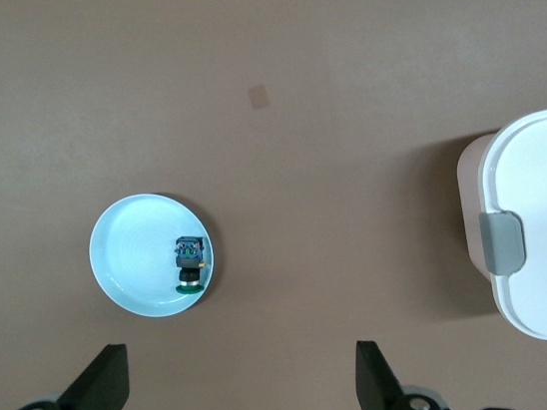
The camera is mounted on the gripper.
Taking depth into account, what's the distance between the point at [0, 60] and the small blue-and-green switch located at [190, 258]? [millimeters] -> 397
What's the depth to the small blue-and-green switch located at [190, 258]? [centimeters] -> 54.2
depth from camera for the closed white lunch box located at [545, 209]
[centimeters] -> 37.4
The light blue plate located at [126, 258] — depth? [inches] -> 22.7
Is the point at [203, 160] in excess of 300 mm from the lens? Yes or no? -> yes
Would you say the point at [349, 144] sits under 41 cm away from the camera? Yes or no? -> no
